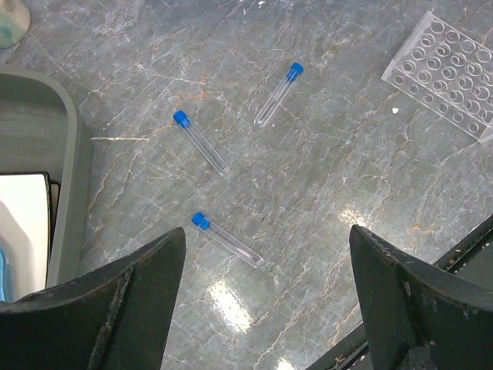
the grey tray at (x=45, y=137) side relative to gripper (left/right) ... left
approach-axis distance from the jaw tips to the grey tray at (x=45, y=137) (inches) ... 8
